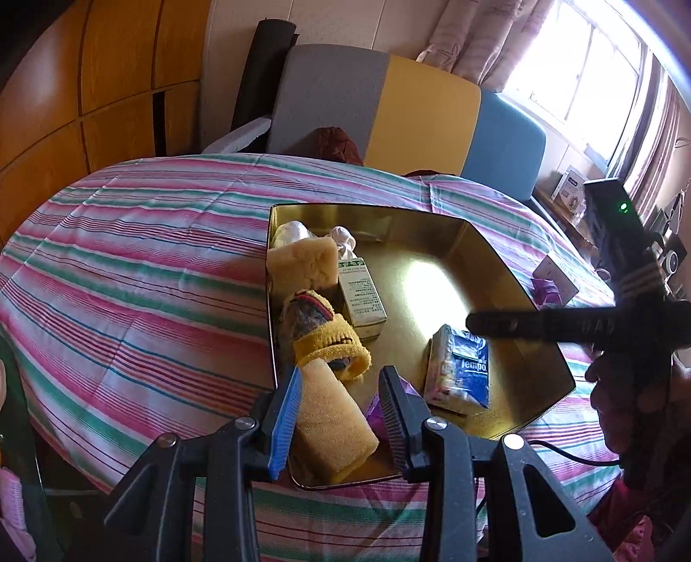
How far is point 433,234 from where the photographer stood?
0.35 m

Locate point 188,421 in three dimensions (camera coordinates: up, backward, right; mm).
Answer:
(-90, -161, -114)

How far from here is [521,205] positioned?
50.3 cm

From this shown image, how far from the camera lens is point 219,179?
0.40 m

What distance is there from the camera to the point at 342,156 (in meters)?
0.78

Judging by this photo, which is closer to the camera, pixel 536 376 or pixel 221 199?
pixel 536 376

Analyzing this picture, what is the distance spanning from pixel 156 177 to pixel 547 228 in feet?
2.93

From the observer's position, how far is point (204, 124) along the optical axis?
3.333ft

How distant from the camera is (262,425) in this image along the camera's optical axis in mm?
75

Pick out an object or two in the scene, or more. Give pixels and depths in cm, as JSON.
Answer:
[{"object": "gold tin tray", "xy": [471, 242], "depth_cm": 33.7}, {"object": "rolled yellow towel", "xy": [333, 426], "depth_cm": 12.9}, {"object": "blue Tempo tissue pack", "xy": [460, 374], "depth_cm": 18.6}, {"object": "green-and-white carton", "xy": [361, 298], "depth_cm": 22.4}, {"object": "yellow sponge", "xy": [302, 268], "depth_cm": 20.6}, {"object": "rolled yellow sock", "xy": [326, 342], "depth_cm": 18.0}]

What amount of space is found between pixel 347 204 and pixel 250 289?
0.491 ft

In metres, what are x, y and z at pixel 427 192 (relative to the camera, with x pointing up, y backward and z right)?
(0.222, -0.486, 0.179)

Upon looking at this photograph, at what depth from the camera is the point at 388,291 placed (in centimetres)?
28.7

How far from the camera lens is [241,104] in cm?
80.7

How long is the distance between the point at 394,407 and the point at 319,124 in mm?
1003

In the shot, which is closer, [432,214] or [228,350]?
[228,350]

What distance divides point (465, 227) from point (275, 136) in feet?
2.77

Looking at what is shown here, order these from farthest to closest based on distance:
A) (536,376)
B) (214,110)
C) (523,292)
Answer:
(214,110), (523,292), (536,376)
